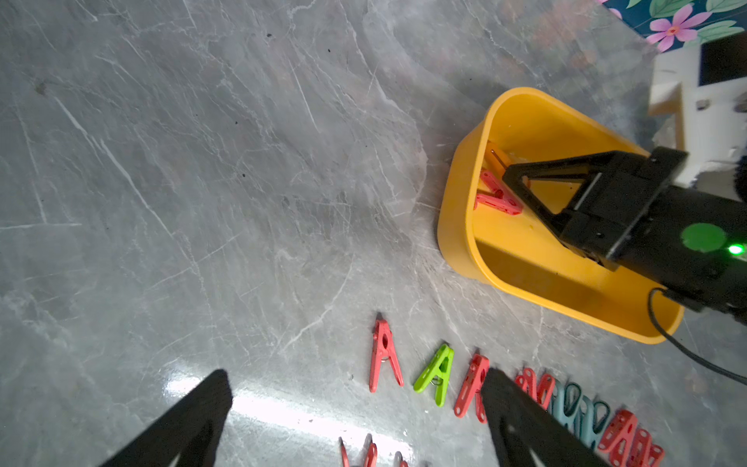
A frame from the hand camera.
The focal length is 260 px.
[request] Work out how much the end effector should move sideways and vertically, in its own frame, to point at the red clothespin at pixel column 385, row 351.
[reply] right: 2.0 cm, down: 9.8 cm
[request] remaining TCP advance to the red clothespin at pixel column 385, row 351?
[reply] 9.7 cm
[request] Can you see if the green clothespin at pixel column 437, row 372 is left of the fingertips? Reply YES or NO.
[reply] NO
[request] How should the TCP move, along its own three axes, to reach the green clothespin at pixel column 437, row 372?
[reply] right: 6.9 cm, down: 12.4 cm, forward: 9.6 cm
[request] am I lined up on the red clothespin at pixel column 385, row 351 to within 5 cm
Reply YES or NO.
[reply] NO
